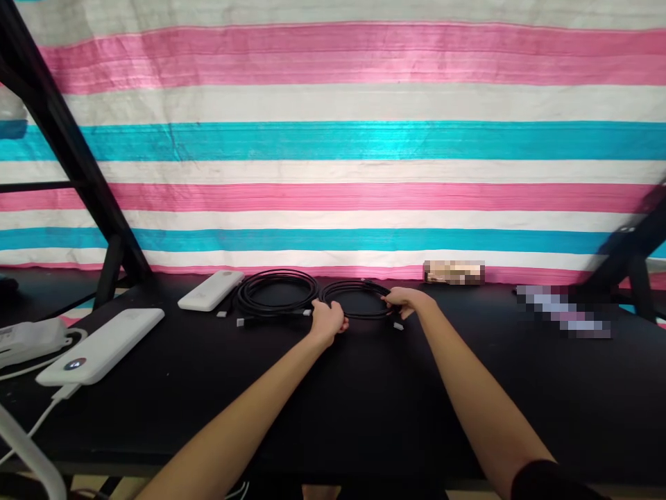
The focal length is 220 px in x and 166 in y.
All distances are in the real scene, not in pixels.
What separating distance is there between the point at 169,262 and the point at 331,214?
0.429 metres

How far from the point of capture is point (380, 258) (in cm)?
54.0

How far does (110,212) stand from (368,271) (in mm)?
584

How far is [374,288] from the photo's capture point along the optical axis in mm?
509

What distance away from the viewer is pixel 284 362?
10.31 inches

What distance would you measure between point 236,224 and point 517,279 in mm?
711

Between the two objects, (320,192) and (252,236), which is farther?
(252,236)

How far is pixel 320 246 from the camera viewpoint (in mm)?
516

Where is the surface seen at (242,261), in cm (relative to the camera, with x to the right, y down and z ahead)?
(-23.3, 4.0, 54.8)

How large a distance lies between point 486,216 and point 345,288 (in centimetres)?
37.0

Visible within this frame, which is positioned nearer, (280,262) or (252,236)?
(252,236)

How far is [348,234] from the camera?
501mm

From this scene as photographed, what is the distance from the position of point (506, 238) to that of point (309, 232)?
45.7cm

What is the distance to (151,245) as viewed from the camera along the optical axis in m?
0.503

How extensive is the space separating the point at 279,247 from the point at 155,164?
0.316m

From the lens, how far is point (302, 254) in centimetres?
54.8

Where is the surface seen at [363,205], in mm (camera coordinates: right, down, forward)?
(63, -122, 457)

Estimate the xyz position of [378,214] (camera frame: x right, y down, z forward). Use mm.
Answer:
(97, -101, 469)

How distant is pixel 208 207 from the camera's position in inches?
17.47

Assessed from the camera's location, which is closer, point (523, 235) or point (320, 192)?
point (320, 192)

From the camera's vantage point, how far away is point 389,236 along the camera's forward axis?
0.506 meters
